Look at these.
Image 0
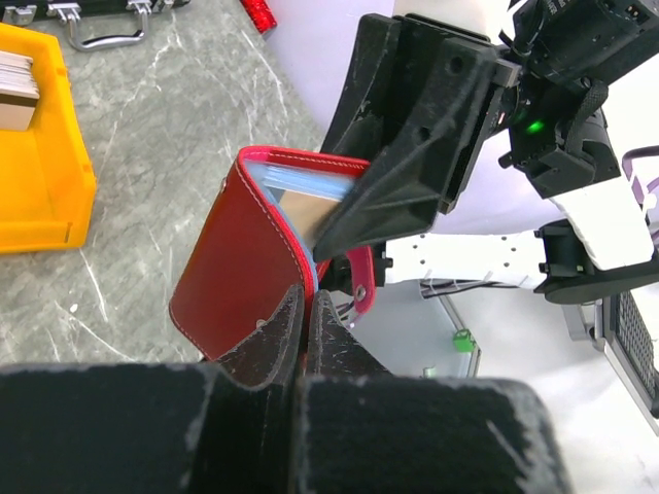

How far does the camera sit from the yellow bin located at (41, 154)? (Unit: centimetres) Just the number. 37.9
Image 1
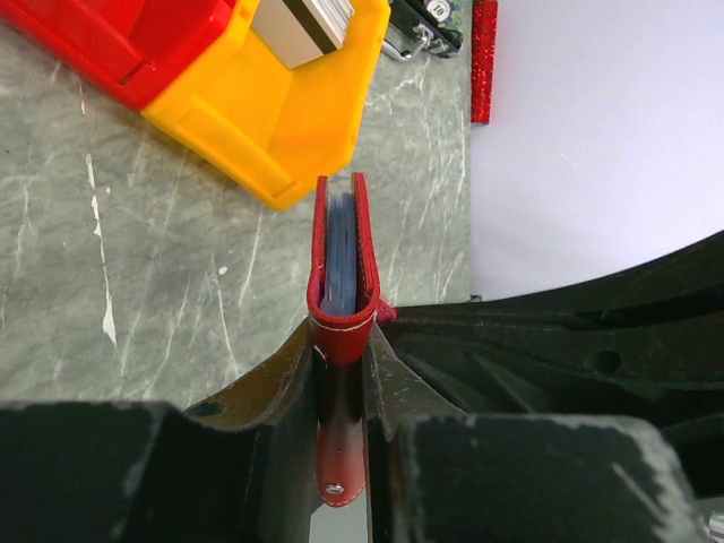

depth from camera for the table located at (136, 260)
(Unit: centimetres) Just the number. 27.3
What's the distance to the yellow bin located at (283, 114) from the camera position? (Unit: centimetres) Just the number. 35.7
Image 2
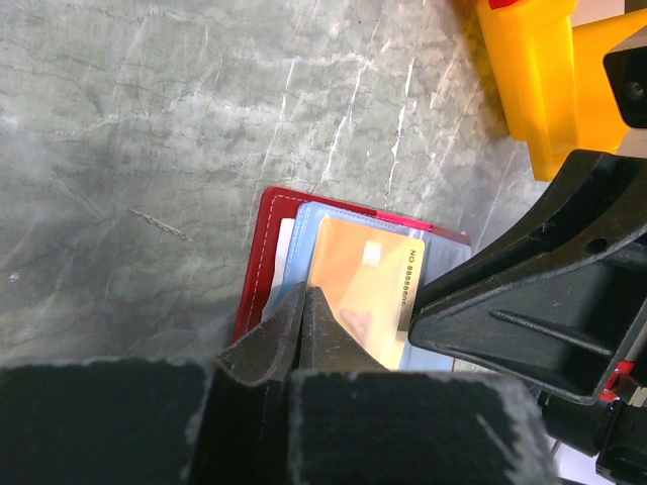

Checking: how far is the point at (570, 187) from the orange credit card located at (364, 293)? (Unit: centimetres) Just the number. 10.5
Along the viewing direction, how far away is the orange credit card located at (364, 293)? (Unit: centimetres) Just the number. 17.0
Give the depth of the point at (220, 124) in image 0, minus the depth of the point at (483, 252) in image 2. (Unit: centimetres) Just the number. 38.5
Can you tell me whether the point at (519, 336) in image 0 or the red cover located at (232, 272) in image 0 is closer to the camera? red cover located at (232, 272) in image 0
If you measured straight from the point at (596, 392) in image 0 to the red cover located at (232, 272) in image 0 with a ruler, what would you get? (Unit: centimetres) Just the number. 117.6
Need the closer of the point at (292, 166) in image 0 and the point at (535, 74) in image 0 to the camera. point at (292, 166) in image 0
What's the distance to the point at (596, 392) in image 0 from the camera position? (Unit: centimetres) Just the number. 101.9
